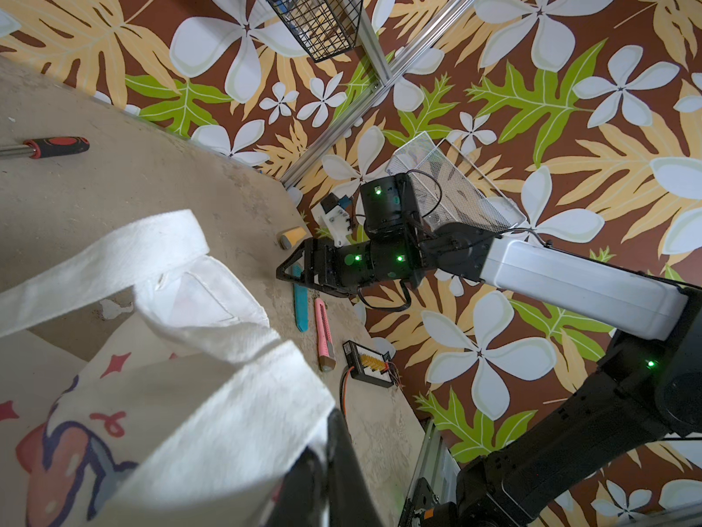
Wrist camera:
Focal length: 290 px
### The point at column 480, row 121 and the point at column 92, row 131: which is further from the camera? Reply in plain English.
Probably the point at column 480, row 121.

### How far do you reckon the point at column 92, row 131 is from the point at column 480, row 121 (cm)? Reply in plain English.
That's roughly 75.2 cm.

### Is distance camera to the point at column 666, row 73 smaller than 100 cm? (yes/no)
yes

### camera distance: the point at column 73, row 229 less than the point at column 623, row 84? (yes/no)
yes

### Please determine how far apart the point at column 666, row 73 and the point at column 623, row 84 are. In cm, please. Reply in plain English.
5.8 cm or so.

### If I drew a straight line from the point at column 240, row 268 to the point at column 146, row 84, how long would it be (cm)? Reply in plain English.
roughly 33.6 cm

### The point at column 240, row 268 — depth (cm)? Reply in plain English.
Roughly 46.5 cm from the viewpoint.

